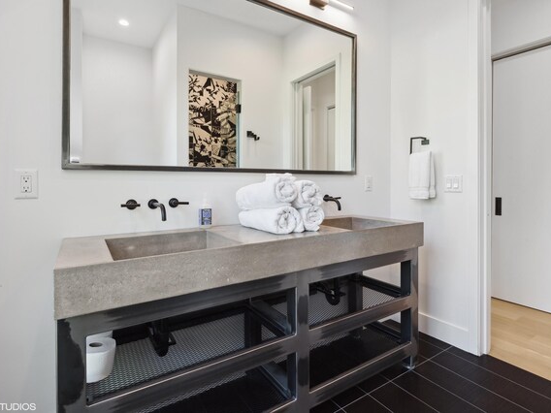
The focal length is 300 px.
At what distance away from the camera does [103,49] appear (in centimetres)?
142

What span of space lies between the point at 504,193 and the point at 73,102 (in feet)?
11.2

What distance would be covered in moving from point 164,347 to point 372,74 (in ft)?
7.66

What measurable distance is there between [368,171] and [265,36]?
1217mm

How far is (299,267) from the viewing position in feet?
4.25

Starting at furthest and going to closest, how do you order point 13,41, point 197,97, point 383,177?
point 383,177 → point 197,97 → point 13,41

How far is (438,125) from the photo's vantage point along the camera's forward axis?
7.16ft

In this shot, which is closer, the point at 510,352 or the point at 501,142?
the point at 510,352

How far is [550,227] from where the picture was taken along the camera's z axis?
103 inches

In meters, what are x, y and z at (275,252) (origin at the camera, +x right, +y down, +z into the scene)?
(0.00, 0.19, 1.23)

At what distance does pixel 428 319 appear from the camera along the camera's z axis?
2289mm

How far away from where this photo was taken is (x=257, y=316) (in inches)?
62.6

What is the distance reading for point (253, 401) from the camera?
61.6 inches

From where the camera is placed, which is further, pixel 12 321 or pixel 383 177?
pixel 383 177

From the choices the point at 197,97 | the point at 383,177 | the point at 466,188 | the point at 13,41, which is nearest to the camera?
the point at 13,41

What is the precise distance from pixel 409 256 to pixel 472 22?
1547mm

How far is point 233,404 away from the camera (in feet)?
5.04

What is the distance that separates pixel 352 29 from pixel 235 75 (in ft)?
3.53

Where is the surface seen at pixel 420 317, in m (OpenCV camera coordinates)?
(1.10, 0.85, 2.34)

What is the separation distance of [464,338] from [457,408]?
664 mm

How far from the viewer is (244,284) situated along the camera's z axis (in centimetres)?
120

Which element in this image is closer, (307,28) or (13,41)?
(13,41)

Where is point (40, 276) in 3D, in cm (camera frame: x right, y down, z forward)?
(-102, 30, 129)
